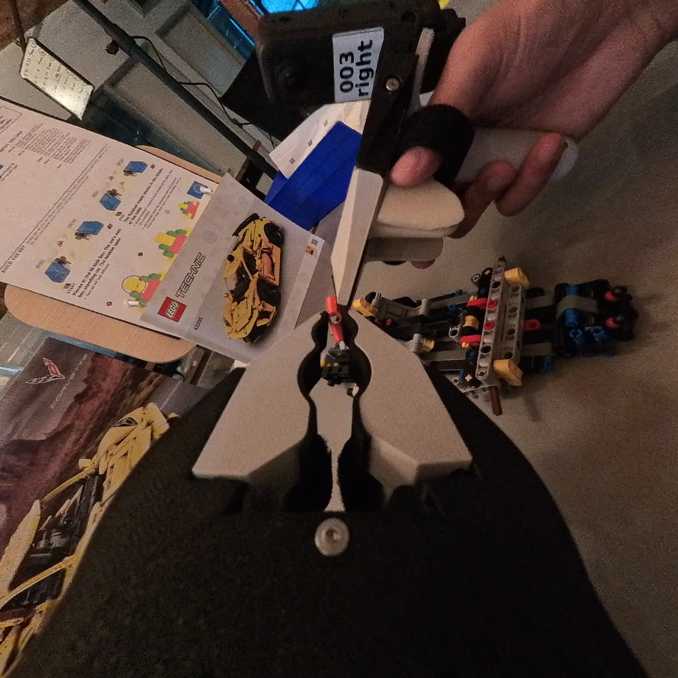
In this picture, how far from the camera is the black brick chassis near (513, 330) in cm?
17.2
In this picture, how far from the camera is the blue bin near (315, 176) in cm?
50.9
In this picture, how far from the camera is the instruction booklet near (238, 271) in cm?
43.0
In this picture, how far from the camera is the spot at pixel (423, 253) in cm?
17.3
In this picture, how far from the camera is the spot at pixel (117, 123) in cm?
356.8
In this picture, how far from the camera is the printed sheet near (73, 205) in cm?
41.8
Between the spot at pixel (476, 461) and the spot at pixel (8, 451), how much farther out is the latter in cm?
23.8
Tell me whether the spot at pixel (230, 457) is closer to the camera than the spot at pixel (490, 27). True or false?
True.
